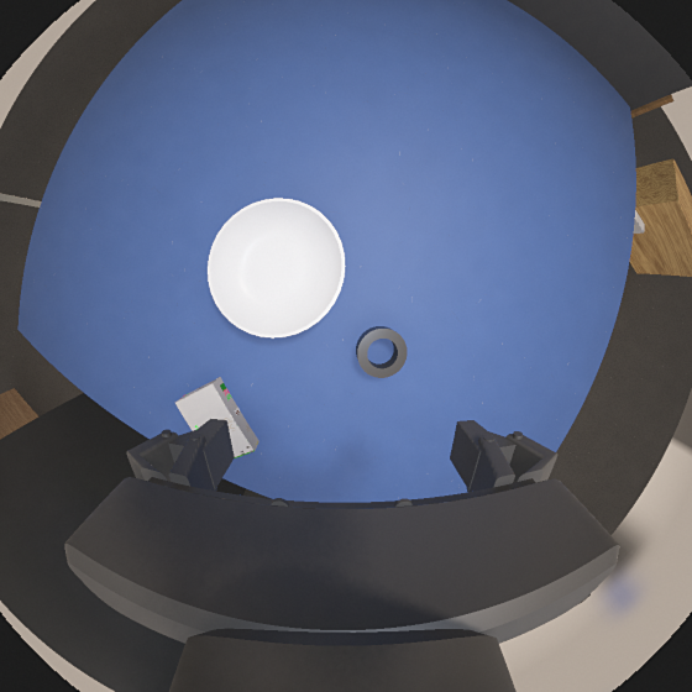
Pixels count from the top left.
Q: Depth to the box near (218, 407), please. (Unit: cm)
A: 27.2 centimetres
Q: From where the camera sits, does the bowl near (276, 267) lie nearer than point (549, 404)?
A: Yes
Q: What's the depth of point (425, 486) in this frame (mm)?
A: 339 millimetres
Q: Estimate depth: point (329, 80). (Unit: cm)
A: 22.3 centimetres
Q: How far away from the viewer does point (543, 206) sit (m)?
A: 0.268 metres
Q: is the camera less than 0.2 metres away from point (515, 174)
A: No
